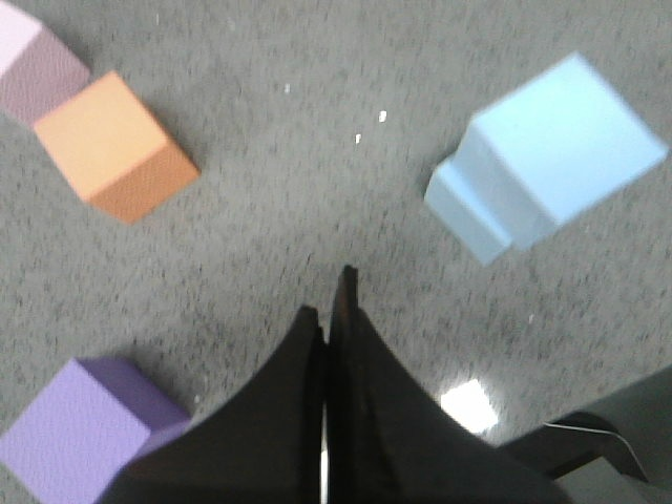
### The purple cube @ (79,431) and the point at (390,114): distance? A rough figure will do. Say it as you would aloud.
Two hundred sixty-three millimetres.

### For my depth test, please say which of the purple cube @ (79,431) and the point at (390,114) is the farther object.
The point at (390,114).

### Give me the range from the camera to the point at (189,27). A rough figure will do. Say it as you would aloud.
Three hundred eighty-three millimetres.

